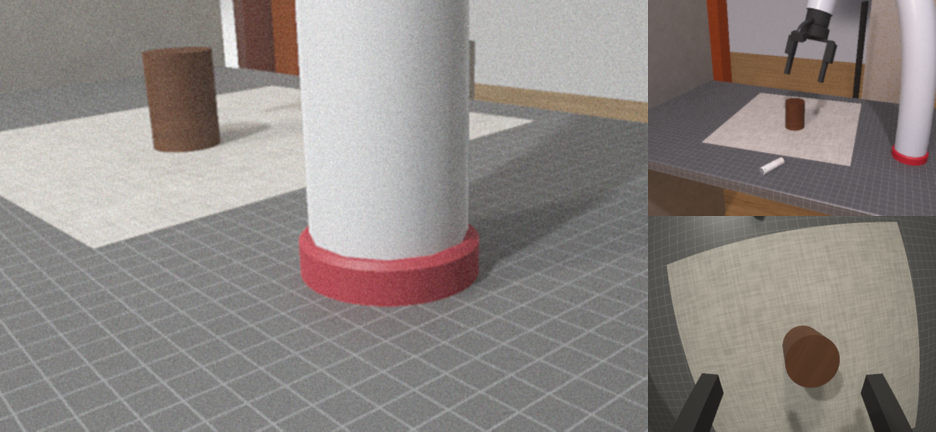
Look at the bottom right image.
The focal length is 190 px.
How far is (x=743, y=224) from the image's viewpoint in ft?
0.845

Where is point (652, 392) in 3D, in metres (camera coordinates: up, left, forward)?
(-0.132, 0.266, 0.273)

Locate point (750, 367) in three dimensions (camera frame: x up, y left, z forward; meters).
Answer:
(-0.067, 0.064, 0.283)

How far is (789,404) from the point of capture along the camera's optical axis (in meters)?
0.295

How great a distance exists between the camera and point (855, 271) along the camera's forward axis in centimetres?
28.0

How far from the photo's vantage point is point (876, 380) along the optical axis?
107mm

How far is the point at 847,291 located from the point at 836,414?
21.5cm

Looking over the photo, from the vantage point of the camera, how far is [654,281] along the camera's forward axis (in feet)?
0.832

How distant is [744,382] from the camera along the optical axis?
0.933 ft

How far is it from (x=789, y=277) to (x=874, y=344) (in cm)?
17.8

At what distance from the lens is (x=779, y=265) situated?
27.0 cm

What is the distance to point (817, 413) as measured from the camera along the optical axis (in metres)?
0.302

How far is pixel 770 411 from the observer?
29.4 cm

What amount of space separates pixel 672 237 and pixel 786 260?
0.200 metres

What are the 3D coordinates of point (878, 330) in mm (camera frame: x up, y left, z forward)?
(-11, -147, 294)

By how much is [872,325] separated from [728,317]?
23.1cm
